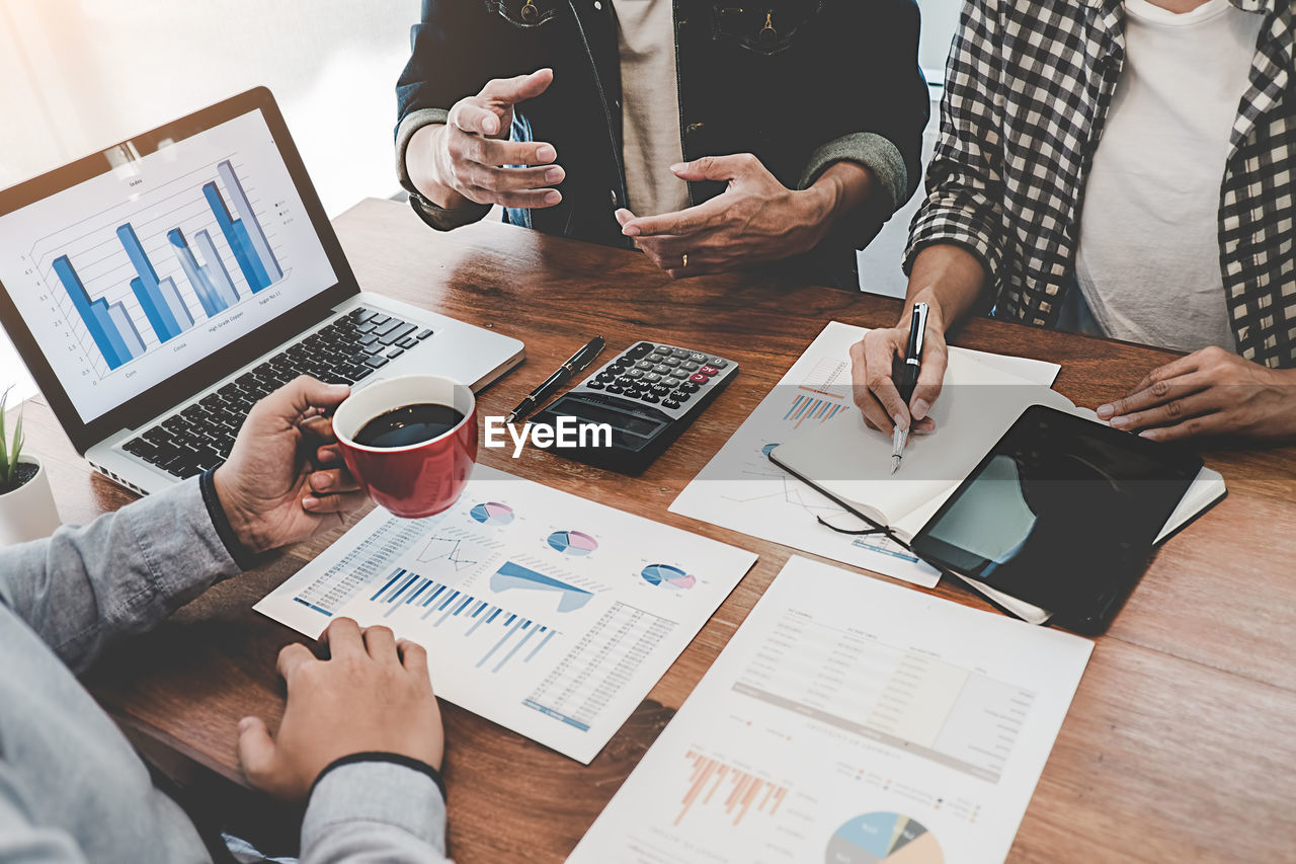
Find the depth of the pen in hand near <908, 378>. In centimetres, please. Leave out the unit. 71.8
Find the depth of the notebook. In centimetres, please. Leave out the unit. 69.2
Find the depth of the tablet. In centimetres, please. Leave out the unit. 63.9
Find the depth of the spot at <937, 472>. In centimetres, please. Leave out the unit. 68.2
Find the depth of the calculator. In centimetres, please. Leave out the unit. 74.4
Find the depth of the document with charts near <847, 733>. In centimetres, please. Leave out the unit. 55.8
